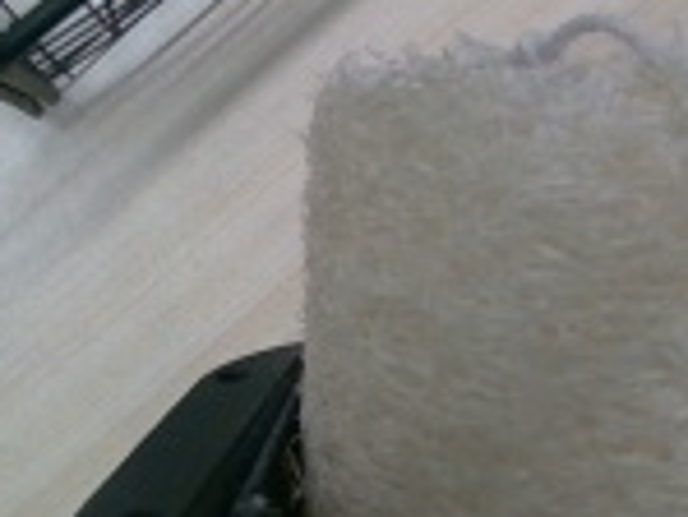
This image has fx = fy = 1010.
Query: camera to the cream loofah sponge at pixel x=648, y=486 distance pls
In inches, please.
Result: I'd say 2.7in.
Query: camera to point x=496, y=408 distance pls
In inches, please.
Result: I'd say 2.8in.
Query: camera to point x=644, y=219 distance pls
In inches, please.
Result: I'd say 2.6in.
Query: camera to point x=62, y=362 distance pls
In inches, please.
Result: I'd say 9.1in.
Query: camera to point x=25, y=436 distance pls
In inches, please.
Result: I'd say 9.1in.
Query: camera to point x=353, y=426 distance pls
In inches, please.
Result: I'd say 3.1in.
